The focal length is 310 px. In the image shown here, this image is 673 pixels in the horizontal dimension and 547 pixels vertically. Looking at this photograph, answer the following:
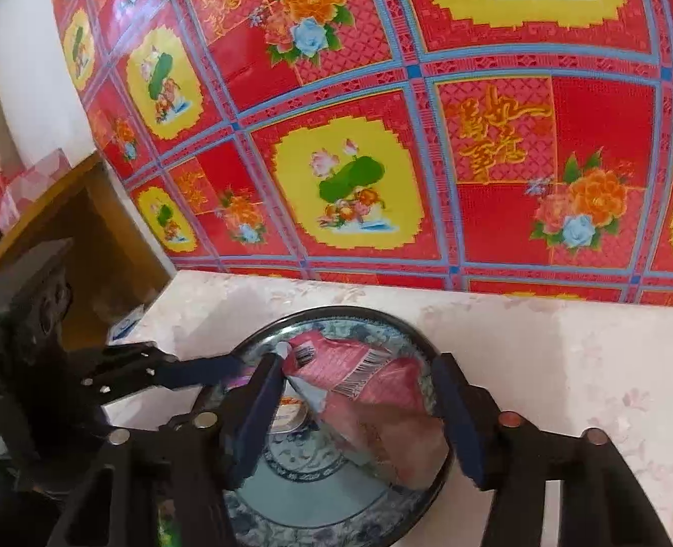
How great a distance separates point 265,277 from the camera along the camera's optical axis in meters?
0.33

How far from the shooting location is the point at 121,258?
18.68 inches

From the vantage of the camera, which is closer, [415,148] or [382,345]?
[415,148]

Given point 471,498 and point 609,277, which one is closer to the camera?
point 471,498

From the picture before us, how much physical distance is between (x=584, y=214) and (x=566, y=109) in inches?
2.70

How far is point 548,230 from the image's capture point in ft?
0.55

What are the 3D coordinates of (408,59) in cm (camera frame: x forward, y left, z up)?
(13.8, -3.7, 11.8)

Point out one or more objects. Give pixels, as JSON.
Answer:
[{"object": "pink packet", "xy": [380, 394]}]

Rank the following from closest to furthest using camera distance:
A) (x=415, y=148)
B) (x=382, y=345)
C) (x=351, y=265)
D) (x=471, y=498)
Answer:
1. (x=471, y=498)
2. (x=415, y=148)
3. (x=382, y=345)
4. (x=351, y=265)

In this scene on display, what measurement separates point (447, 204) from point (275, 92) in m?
0.14

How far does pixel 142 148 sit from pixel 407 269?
329mm

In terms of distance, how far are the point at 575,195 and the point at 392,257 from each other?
14.9 centimetres

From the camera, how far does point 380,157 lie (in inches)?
7.58

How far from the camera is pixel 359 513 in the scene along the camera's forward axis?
4.71 inches

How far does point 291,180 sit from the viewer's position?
0.24 metres

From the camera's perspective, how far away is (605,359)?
12.6 centimetres

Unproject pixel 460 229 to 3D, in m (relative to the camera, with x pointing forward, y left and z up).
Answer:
(0.202, -0.085, 0.031)

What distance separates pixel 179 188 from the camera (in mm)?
318
